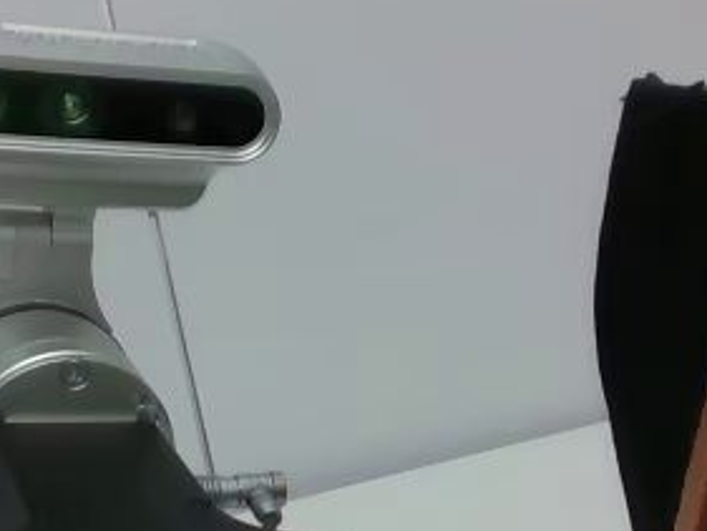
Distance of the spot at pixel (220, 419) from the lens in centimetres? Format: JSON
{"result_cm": 82.9}
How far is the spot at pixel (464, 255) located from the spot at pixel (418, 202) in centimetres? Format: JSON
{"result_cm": 4.0}
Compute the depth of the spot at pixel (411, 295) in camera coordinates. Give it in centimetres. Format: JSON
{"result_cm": 85.2}
